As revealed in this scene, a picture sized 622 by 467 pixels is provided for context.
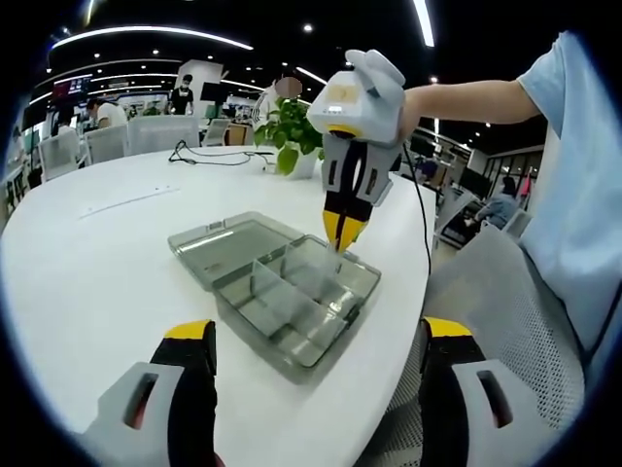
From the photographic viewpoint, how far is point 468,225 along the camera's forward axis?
2.148 metres

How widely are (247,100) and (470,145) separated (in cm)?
621.8

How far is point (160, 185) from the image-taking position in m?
0.419

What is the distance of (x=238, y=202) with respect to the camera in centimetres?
43.1

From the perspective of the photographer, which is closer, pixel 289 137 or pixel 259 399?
pixel 259 399

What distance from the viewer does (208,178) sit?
1.744 ft

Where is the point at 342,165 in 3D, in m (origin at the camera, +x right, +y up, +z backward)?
(0.027, 0.069, -0.204)

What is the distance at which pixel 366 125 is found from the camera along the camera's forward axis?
130 mm

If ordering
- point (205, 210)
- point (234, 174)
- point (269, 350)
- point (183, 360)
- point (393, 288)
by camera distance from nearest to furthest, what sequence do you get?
point (183, 360) < point (269, 350) < point (393, 288) < point (205, 210) < point (234, 174)

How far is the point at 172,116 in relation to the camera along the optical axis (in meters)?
0.800

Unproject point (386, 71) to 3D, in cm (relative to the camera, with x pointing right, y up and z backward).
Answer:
(4.8, 11.0, -10.2)

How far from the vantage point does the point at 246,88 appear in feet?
13.596

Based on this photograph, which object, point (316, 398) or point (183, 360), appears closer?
point (183, 360)

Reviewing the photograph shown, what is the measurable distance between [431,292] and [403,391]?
8.17 inches

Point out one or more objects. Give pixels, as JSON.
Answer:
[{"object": "thin clear divider", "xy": [330, 264]}, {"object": "box", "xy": [281, 292]}]

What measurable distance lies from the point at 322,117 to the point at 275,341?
202 mm

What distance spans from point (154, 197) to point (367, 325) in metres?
0.491

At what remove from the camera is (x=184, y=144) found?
657 mm
